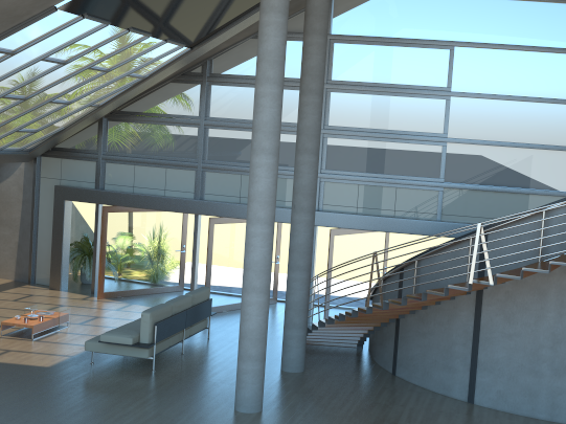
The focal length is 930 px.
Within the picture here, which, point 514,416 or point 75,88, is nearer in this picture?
point 514,416

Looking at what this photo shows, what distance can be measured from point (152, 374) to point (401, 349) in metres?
3.90

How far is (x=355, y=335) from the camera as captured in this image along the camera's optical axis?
52.0ft

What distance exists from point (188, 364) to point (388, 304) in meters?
3.64

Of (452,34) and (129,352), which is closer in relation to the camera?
(129,352)

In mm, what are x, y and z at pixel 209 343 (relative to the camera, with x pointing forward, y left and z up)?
(16399, 1271, -2307)

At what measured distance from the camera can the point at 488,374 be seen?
13.3 meters

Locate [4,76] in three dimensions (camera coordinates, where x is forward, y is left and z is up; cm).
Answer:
(1479, 431, 210)

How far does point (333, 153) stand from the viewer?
18436 millimetres

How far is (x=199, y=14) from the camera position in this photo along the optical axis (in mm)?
15747

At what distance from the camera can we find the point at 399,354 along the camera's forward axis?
583 inches

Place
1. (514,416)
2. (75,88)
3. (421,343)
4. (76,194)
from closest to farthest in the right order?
(514,416) → (421,343) → (75,88) → (76,194)

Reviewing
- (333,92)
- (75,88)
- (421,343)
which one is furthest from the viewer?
(333,92)

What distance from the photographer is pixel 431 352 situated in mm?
14079

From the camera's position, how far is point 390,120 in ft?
59.4

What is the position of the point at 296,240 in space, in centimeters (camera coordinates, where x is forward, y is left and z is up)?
(1459, -22, -44)

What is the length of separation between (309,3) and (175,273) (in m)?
8.81

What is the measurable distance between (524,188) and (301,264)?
551 centimetres

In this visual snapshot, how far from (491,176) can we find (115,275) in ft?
26.9

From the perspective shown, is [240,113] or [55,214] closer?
[240,113]

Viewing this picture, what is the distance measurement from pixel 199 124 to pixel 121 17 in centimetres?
512

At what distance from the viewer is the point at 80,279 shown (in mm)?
22287

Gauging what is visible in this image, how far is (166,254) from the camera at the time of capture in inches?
828
